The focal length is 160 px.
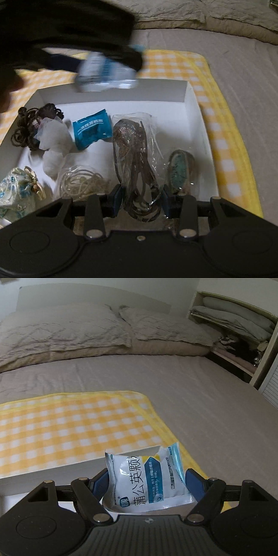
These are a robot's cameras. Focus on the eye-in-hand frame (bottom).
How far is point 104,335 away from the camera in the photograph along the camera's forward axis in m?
0.699

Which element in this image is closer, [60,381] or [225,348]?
[60,381]

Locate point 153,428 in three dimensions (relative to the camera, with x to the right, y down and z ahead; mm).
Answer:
(37, 28, 394)

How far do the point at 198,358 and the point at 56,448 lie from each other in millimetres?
1106

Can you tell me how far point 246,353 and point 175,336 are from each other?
659mm

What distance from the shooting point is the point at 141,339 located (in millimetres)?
813

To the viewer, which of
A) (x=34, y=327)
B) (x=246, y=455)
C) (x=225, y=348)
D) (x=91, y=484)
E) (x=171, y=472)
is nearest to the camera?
(x=91, y=484)

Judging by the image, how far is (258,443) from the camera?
437 millimetres

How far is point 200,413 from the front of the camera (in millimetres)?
499

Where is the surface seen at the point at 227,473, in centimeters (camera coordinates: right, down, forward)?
(20.6, 12.9, 31.6)

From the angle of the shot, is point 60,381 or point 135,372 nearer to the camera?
point 60,381

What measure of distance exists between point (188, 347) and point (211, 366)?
0.211m

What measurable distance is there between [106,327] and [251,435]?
794mm

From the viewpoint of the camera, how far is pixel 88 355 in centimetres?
69.1

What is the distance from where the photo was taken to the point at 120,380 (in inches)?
22.04

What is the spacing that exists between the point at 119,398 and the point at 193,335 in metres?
0.883

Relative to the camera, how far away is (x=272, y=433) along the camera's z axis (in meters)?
0.511

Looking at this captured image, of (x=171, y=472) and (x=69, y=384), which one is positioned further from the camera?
(x=69, y=384)

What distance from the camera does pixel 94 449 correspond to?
303mm

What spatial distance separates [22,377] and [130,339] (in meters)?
0.560

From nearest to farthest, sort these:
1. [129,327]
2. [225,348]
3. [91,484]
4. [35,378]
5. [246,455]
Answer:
[91,484] → [246,455] → [35,378] → [129,327] → [225,348]

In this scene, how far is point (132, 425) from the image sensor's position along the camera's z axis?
1.267ft

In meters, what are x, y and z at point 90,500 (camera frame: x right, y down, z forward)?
(-0.026, 0.042, 0.072)
